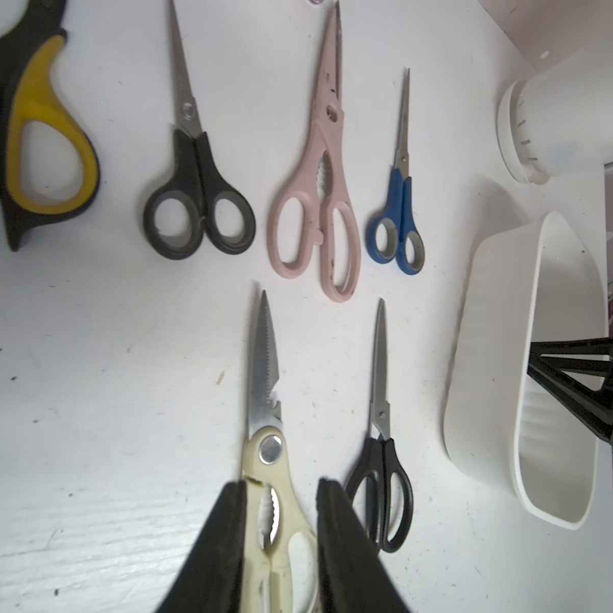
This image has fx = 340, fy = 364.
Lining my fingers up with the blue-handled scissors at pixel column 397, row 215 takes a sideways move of 9 centimeters right.
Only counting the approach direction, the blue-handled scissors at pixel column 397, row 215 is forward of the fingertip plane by 21 centimeters.
